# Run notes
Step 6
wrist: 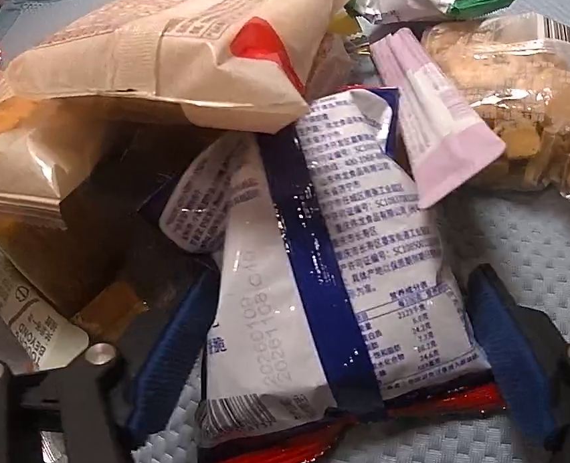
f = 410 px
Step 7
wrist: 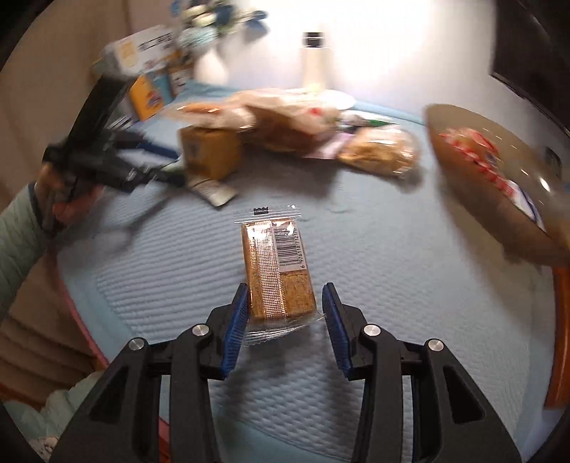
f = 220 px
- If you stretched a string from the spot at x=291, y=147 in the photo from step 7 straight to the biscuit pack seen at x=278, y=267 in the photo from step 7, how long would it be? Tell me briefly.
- Around 153 mm, point to point.
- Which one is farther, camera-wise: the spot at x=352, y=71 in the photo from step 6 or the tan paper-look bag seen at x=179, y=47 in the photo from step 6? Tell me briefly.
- I'd go with the spot at x=352, y=71 in the photo from step 6.
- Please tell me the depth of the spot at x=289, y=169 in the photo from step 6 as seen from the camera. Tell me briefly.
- The spot at x=289, y=169 in the photo from step 6 sits about 103 mm away.
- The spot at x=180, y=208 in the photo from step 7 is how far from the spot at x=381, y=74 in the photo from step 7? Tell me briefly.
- That's roughly 438 mm.
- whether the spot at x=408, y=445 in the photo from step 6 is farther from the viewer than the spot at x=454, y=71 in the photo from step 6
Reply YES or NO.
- NO
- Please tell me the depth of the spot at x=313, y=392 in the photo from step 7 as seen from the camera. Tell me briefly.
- The spot at x=313, y=392 in the photo from step 7 sits about 105 mm away.
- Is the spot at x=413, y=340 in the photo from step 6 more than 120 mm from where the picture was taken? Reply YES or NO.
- NO
